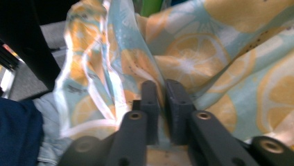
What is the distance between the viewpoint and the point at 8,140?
0.184 metres

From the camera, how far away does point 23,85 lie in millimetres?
1125

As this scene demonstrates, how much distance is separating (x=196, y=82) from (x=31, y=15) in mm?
327

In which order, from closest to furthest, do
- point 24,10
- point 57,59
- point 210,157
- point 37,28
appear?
1. point 210,157
2. point 24,10
3. point 37,28
4. point 57,59

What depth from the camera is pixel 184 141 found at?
7.5 cm

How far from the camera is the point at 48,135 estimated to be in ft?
0.699

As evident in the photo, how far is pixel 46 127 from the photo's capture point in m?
0.222

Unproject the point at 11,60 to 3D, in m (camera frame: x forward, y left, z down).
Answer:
(1.218, 1.101, -0.181)

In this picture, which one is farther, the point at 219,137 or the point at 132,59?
the point at 132,59

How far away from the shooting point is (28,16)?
278mm

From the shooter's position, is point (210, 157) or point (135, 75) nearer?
point (210, 157)

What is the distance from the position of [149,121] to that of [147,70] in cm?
4.3

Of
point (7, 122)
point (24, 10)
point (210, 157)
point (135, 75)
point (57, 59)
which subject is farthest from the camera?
point (57, 59)

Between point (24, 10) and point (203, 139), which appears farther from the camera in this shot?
point (24, 10)

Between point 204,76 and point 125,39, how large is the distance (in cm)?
6.9

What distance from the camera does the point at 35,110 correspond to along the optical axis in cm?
24.3

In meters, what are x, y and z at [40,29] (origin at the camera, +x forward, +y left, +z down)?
(0.317, 0.225, -0.113)

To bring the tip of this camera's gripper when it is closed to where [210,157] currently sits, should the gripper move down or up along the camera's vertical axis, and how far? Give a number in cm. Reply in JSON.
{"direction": "down", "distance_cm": 1.9}

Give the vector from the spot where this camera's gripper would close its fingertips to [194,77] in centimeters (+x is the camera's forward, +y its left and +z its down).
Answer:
(1.1, -3.0, -1.1)

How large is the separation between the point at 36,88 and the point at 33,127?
1088mm

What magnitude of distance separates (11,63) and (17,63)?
0.140 ft

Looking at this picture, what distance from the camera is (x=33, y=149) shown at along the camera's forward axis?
0.190 metres

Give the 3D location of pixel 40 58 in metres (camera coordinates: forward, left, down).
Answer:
(0.353, 0.251, -0.057)

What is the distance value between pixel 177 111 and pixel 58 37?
1.652 metres

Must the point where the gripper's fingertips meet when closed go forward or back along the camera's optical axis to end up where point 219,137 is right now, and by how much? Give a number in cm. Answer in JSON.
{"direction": "back", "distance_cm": 5.7}

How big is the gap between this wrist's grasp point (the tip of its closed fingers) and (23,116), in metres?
0.223

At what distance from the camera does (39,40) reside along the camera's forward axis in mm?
323
